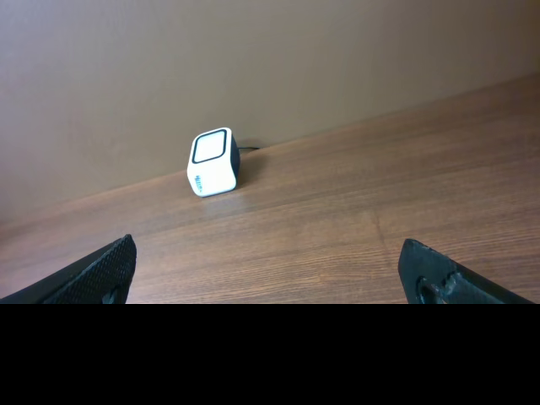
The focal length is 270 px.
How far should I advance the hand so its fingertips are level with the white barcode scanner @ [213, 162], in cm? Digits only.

37.7

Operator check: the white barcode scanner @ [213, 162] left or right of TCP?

left

